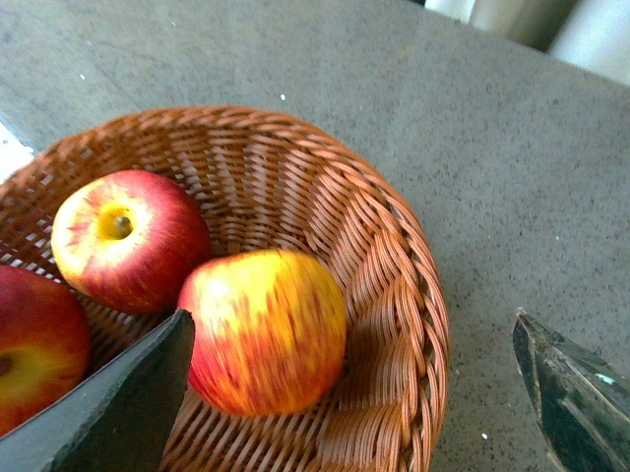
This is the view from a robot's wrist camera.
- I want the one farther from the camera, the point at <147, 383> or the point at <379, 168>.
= point at <379, 168>
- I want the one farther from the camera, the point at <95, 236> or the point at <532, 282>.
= point at <532, 282>
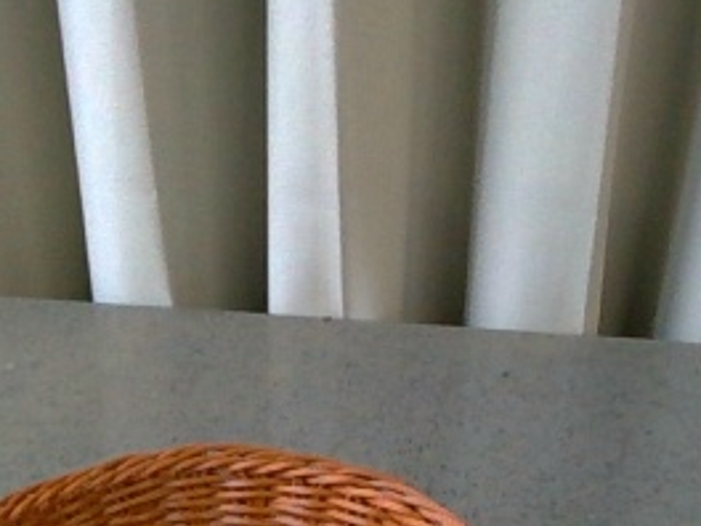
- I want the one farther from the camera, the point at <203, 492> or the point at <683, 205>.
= point at <683, 205>
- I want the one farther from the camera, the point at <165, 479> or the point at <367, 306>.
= point at <367, 306>
